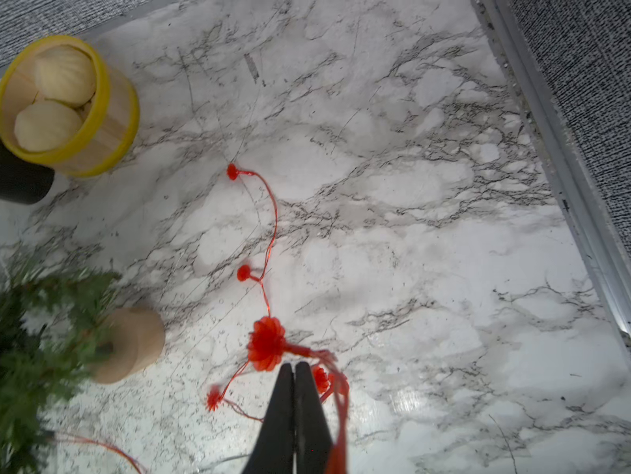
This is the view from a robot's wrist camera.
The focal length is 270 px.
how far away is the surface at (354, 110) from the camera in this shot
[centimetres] I'd estimate 34.6 centimetres.
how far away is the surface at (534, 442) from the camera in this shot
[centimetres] I'd estimate 29.0 centimetres.
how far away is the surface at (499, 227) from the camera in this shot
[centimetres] I'd estimate 31.8 centimetres.
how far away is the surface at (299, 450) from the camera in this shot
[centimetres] I'd estimate 6.3 centimetres.
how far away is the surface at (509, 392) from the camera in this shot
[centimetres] I'd estimate 29.7 centimetres.
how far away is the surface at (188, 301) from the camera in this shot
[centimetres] I'd estimate 33.2 centimetres.
